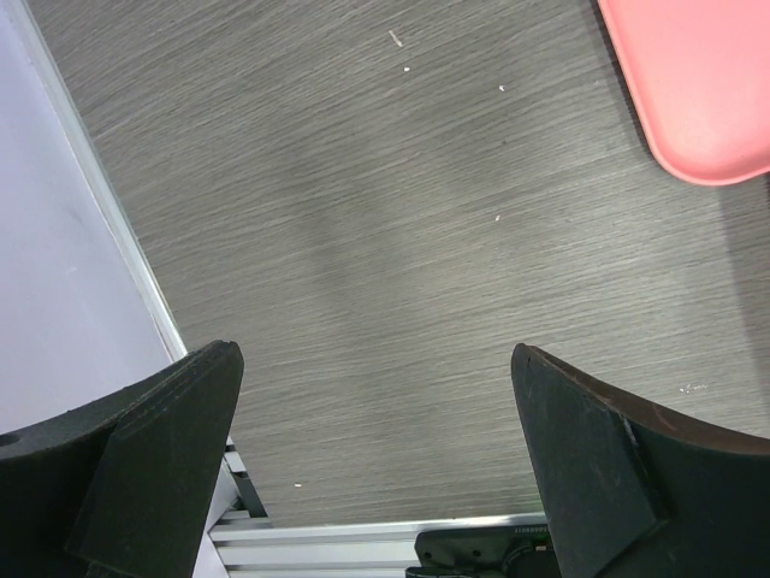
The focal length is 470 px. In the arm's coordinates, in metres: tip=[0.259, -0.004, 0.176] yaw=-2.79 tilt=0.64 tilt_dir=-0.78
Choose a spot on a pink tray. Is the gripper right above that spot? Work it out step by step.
Pink tray: at (693, 57)
Where the gripper would land: (455, 247)
Offset right in the picture ~ 0.113 m
Offset up in the picture ~ 0.105 m
Picture right, in the arm's axes = (cos(yaw), sin(yaw)) = (cos(-2.79), sin(-2.79)) = (-0.939, -0.344)
Picture up, in the arm's axes = (-sin(yaw), cos(yaw)) = (0.344, -0.939)
Move = offset right * picture right + offset up * picture up = 0.113 * (-0.939, -0.344) + 0.105 * (0.344, -0.939) = (-0.070, -0.137) m
Goal = tip + move = (0.259, -0.004) + (-0.070, -0.137) = (0.189, -0.141) m
Length of the move = sqrt((-0.070)**2 + (-0.137)**2) = 0.154 m
Lined up (within 0.02 m)? 0.154 >= 0.02, so no
